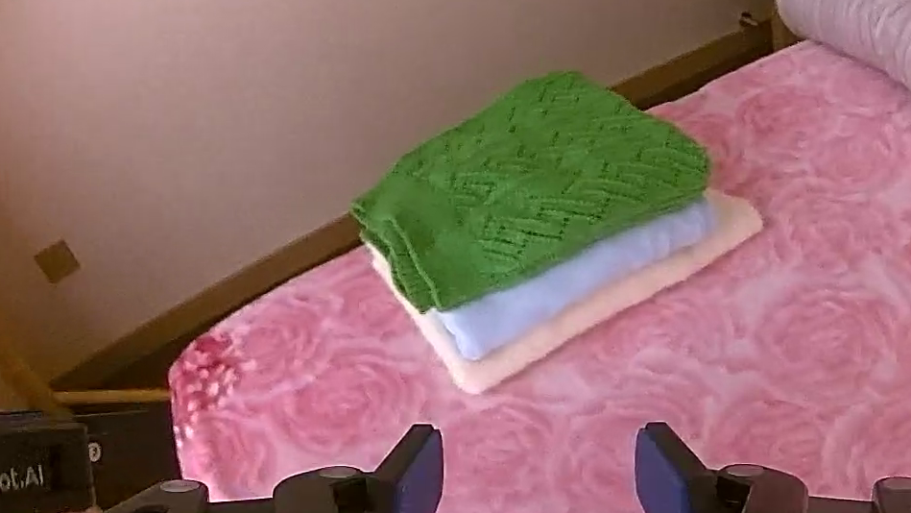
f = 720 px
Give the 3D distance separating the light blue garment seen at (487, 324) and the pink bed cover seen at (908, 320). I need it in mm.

My estimate is 364 mm.

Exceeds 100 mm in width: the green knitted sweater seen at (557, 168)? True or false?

true

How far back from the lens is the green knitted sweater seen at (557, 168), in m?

Around 0.606 m.

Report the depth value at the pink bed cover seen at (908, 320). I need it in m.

It's roughly 0.562 m from the lens.

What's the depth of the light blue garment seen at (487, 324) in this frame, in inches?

Maybe 22.5 in.

